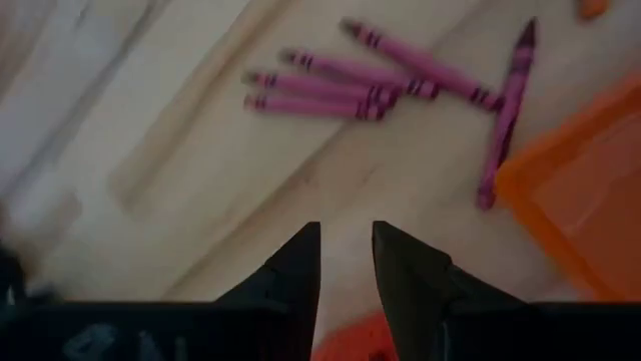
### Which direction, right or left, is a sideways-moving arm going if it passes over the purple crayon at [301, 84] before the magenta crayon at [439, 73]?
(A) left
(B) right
B

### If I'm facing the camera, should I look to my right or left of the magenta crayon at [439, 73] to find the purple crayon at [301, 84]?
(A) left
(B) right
B

